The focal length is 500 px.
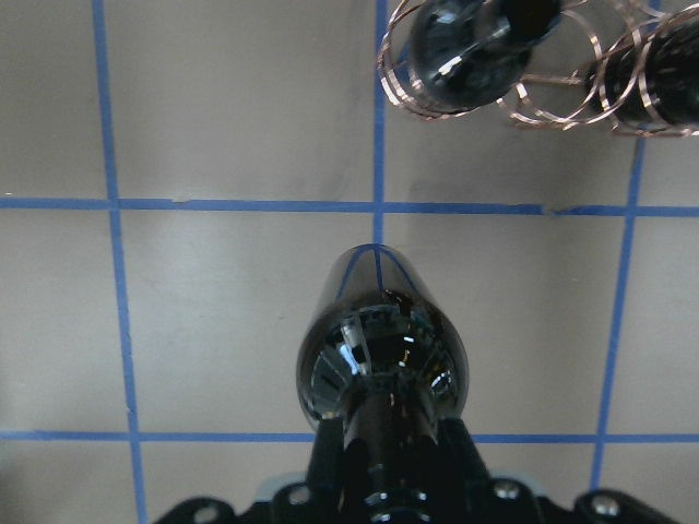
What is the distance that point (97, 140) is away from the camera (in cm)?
45.2

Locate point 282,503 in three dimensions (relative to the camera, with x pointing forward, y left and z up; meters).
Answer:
(0.109, 0.016, -0.053)

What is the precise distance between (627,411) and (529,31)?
1.490 ft

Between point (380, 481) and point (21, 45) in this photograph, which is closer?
point (380, 481)

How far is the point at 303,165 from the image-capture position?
46.0 centimetres

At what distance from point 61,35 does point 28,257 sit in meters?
0.203

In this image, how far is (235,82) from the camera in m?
0.444

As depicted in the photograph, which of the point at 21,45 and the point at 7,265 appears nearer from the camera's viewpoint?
the point at 21,45

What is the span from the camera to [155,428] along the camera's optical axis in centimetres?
51.6

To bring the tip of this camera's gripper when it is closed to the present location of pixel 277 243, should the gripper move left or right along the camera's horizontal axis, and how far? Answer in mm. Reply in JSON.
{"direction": "left", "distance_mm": 84}

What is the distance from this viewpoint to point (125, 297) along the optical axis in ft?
1.591

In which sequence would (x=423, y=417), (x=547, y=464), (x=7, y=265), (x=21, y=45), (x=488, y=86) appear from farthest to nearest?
(x=547, y=464) > (x=7, y=265) > (x=21, y=45) > (x=488, y=86) > (x=423, y=417)

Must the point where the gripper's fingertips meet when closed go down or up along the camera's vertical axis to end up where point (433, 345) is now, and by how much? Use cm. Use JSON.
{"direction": "up", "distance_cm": 2.7}

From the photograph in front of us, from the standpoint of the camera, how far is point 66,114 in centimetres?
44.7

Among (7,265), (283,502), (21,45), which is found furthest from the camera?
(7,265)

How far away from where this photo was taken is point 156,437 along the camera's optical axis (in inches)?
20.40

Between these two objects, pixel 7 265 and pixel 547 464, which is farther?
pixel 547 464

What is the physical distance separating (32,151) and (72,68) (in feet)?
0.275

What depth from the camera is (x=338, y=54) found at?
0.440 metres

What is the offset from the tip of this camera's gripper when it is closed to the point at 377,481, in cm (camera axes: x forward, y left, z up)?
(-4.1, 0.6, 0.7)

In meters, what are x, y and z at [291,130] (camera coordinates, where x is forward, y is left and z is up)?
(0.454, 0.058, 0.115)

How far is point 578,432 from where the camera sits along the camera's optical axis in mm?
524

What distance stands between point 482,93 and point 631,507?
0.240 metres

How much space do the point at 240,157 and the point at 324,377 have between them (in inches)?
12.25

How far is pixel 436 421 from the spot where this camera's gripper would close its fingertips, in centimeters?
2.5

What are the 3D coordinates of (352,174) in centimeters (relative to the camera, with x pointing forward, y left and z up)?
(46.3, 0.4, 7.8)

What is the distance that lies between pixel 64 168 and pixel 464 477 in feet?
1.523
